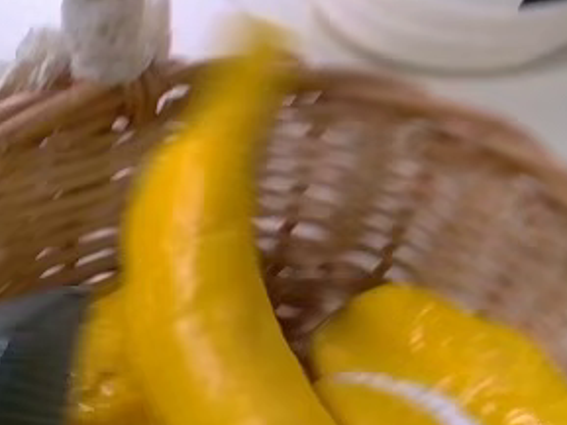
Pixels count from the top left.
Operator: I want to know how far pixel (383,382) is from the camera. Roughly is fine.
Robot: Approx. 19 cm
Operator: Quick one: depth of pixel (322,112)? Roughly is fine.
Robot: Approx. 21 cm
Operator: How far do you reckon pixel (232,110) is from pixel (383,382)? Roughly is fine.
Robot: Approx. 8 cm
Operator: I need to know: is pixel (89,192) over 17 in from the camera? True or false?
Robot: False
